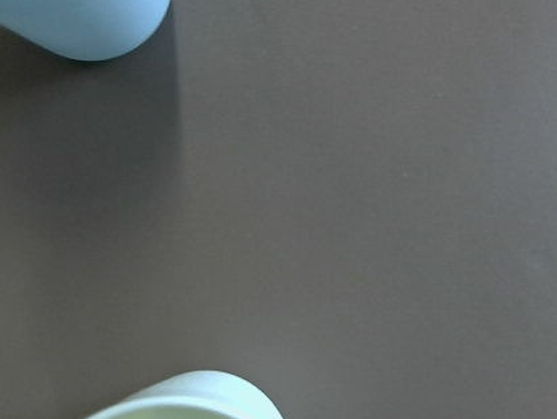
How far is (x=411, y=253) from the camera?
0.22m

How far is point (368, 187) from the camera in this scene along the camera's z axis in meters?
0.22

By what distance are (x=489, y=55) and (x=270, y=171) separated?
91mm

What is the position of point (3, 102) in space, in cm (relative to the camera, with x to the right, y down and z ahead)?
(-9.7, -3.8, 21.9)

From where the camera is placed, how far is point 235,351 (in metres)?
0.21

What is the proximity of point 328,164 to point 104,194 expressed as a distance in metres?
0.08

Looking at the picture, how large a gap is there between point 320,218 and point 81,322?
0.09 meters

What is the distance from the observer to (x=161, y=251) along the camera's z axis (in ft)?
0.71

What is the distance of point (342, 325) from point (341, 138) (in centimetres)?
6.6

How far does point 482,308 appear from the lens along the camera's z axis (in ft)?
0.72

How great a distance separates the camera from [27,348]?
21.2 centimetres

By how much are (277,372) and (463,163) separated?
0.327 feet

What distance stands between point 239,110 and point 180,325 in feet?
0.26

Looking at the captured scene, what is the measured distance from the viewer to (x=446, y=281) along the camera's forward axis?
0.22 m

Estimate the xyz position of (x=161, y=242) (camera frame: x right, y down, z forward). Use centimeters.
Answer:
(-4.1, 1.2, 21.7)

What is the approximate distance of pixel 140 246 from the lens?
217mm

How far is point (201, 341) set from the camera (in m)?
0.21

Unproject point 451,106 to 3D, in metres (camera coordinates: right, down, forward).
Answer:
(0.063, -0.037, 0.225)
